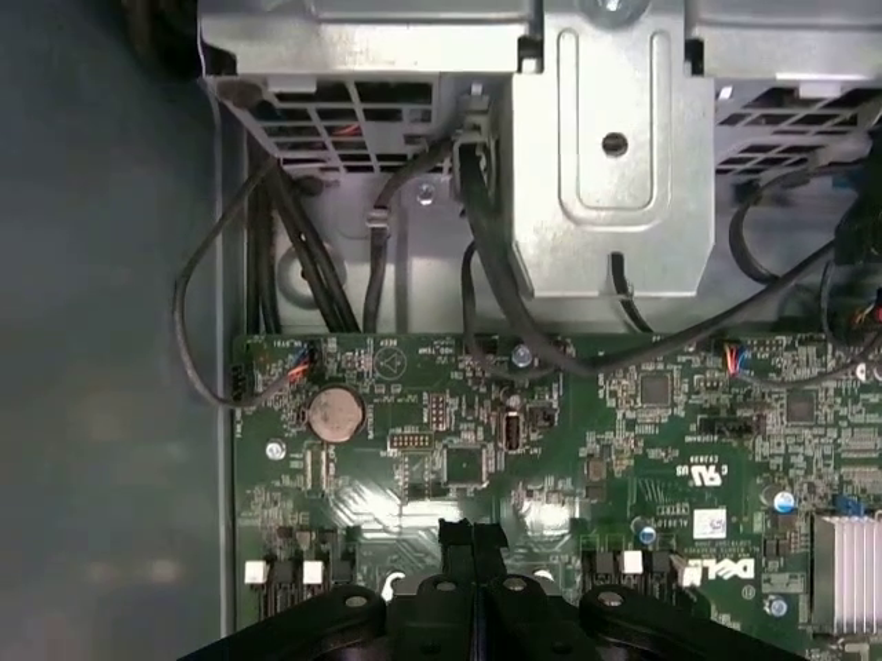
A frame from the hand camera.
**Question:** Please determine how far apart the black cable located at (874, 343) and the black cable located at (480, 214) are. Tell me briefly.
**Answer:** My estimate is 17.5 cm.

